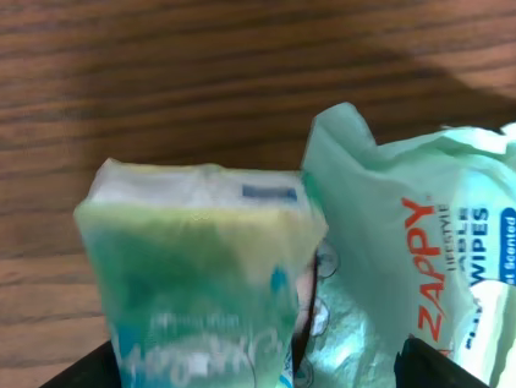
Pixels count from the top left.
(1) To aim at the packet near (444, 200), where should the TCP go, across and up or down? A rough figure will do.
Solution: 43 millimeters right; 37 millimeters up
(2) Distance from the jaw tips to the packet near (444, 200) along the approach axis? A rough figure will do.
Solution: 12 millimeters
